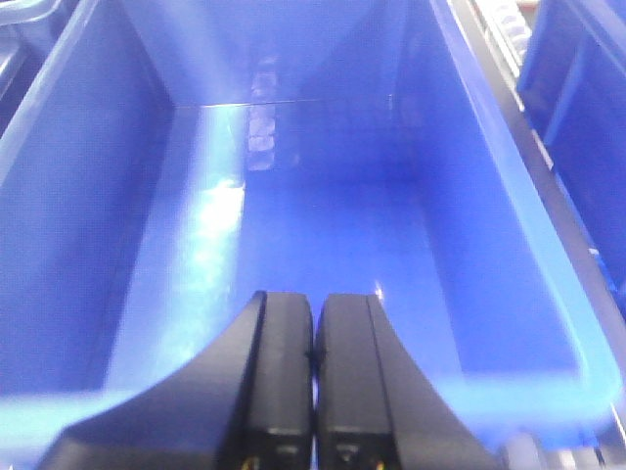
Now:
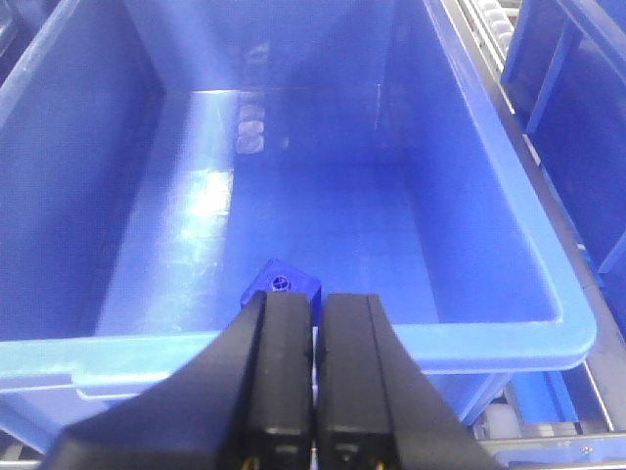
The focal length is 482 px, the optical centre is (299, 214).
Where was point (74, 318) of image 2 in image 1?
[88, 348]
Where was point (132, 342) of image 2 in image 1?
hidden
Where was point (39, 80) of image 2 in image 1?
[47, 112]
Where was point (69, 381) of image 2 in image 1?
hidden
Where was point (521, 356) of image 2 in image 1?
[545, 412]
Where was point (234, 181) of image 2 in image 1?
[245, 201]
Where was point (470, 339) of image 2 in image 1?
[491, 393]
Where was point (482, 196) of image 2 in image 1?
[500, 226]
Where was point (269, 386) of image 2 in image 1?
on the gripper
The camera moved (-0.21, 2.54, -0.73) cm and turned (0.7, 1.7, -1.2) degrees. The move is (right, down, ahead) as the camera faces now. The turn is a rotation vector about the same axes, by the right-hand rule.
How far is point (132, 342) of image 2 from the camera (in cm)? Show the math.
In image 1: hidden, so can't triangulate
Depth ≈ 22.4 cm
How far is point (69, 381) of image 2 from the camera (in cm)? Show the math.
In image 1: hidden, so can't triangulate
Depth ≈ 22.2 cm
